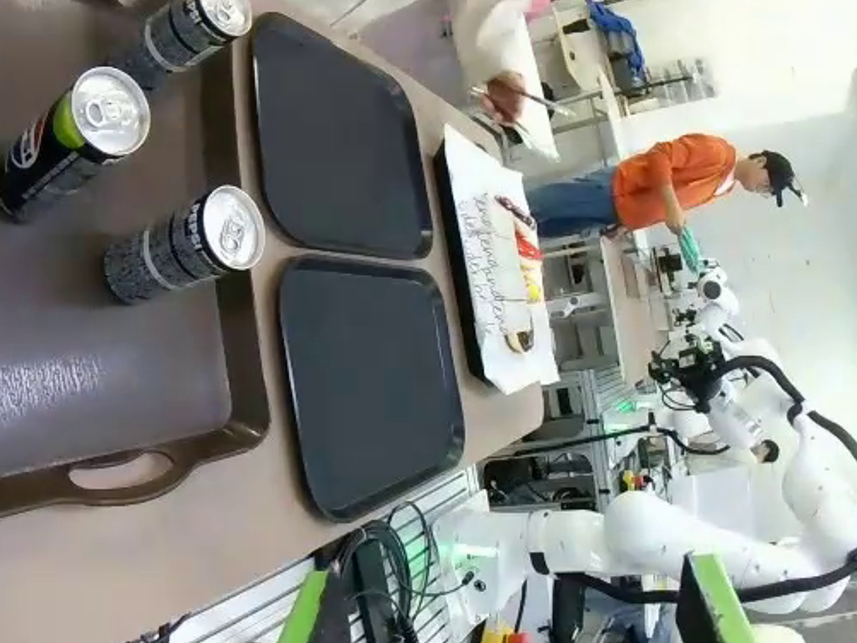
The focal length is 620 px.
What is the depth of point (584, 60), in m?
3.526
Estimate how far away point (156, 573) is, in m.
0.385
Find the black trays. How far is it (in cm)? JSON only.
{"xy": [366, 385], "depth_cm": 65.9}
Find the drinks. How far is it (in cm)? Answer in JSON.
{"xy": [183, 245], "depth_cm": 33.0}
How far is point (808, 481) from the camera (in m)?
0.979
